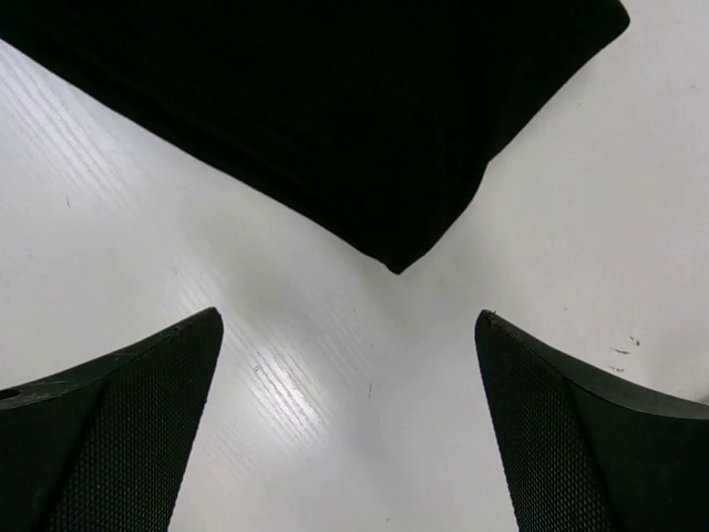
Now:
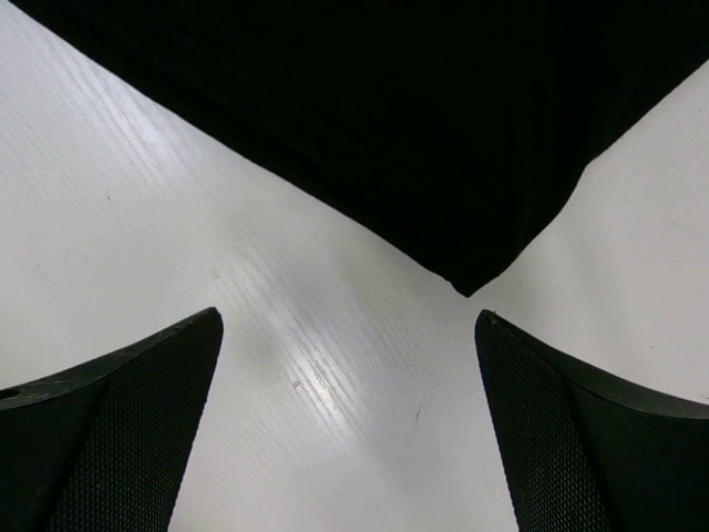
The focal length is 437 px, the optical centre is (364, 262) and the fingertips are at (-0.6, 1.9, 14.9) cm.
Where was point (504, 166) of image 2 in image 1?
[421, 162]
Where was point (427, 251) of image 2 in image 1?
[364, 238]
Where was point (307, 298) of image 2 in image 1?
[261, 287]
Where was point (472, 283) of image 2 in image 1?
[402, 262]
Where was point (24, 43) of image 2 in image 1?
out of view
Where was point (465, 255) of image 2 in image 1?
[395, 238]
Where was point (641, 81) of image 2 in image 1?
[524, 88]
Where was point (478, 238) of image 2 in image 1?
[404, 223]
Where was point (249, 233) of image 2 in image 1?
[205, 230]
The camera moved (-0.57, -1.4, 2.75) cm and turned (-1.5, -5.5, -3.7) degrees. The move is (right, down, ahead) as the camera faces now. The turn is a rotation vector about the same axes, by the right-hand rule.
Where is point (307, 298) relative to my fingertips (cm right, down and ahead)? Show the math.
Match in image 1: (261, 287)
Lens distortion: small
With the camera's turn undone = (261, 287) rotated by (1.5, 5.5, 3.7) degrees = (303, 270)
Parallax in y = 270 - 298 = -28 px
Pixels from centre = 270 - 262 = 8 px
Depth = (focal length * move down - pixels from centre * move ahead) / parallax = (437 * (-1.4) - 8 * 2.75) / (-28) = (-611.8 - 22) / (-28) = -633.8 / (-28) = 22.6 cm
Right of the camera = (x - centre x) * depth / focal length = (307 - 364) * 22.6 / 437 = -2.9 cm
Down from the camera = (y - centre y) * depth / focal length = (298 - 262) * 22.6 / 437 = 1.9 cm
From the fingertips = (right, down, depth) - fingertips = (-2.9, 1.9, 22.6) - (-0.6, 1.9, 14.9) = (-2.3, 0.0, 7.7) cm
Between the fingers? no
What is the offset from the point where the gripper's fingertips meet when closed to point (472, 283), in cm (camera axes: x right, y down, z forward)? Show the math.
Match in image 1: (402, 262)
Lens distortion: small
With the camera's turn undone = (402, 262) rotated by (1.5, 5.5, 3.7) degrees = (445, 254)
Parallax in y = 254 - 283 = -29 px
Pixels from centre = 254 - 262 = -8 px
Depth = (focal length * move down - pixels from centre * move ahead) / parallax = (437 * (-1.4) - (-8) * 2.75) / (-29) = (-611.8 - (-22)) / (-29) = -589.8 / (-29) = 20.3 cm
Right of the camera = (x - centre x) * depth / focal length = (472 - 364) * 20.3 / 437 = 5.0 cm
Down from the camera = (y - centre y) * depth / focal length = (283 - 262) * 20.3 / 437 = 1.0 cm
From the fingertips = (right, down, depth) - fingertips = (5.0, 1.0, 20.3) - (-0.6, 1.9, 14.9) = (5.6, -0.9, 5.4) cm
Between the fingers? no
